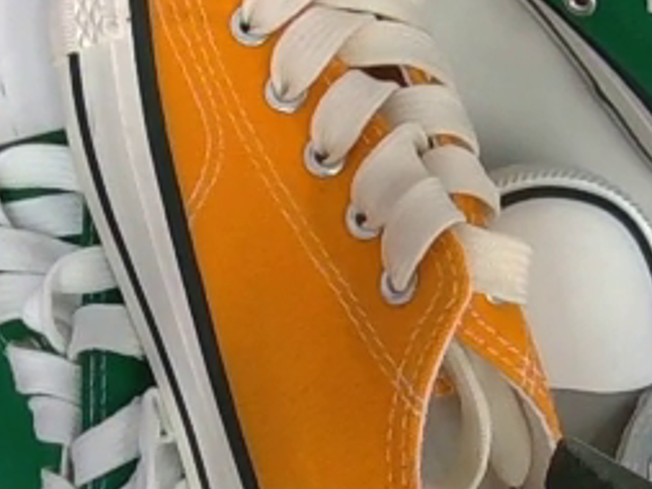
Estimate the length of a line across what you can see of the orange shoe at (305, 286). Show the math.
True size ≈ 7.6 cm
Endpoints: (148, 337), (484, 230)
Size in pixels = √((484 - 148)² + (337 - 230)²) = 353 px
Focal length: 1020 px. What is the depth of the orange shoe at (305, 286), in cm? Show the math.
Depth = focal length × true size / size in pixels = 1020 × 7.6 / 353 = 22.0 cm
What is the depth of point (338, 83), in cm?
21.7
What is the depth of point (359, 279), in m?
0.21
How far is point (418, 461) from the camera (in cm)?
20.2
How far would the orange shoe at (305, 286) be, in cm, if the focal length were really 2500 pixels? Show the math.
Depth = focal length × true size / size in pixels = 2500 × 7.6 / 353 = 53.8 cm
